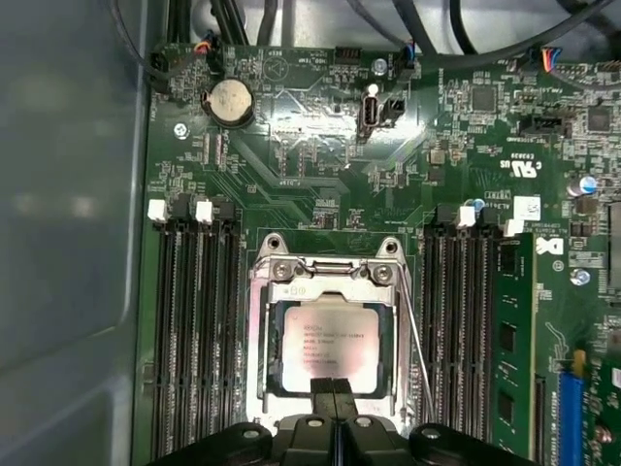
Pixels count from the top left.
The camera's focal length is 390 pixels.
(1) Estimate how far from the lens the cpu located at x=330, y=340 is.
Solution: 0.173 metres, roughly.
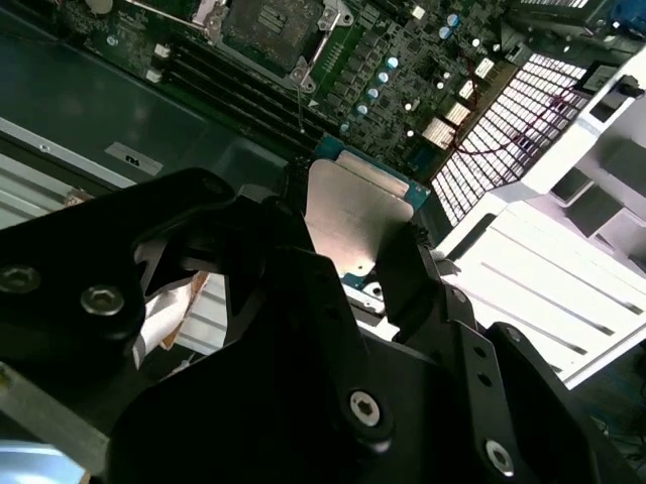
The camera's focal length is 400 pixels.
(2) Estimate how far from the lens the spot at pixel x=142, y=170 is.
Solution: 0.230 metres, roughly.
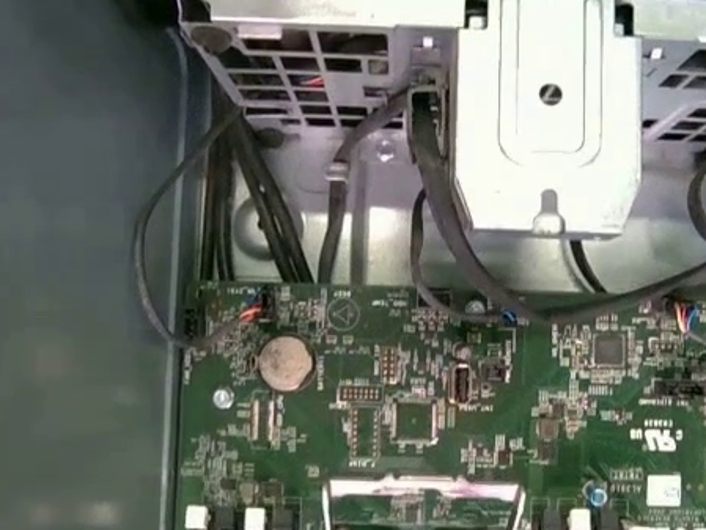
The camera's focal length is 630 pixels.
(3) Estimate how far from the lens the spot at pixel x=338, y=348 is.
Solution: 0.237 metres, roughly.
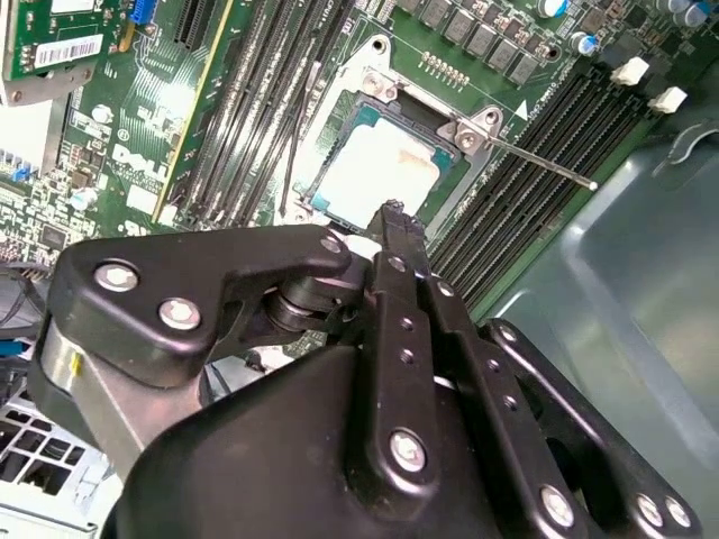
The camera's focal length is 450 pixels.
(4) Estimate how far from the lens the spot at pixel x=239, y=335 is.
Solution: 0.101 metres, roughly.
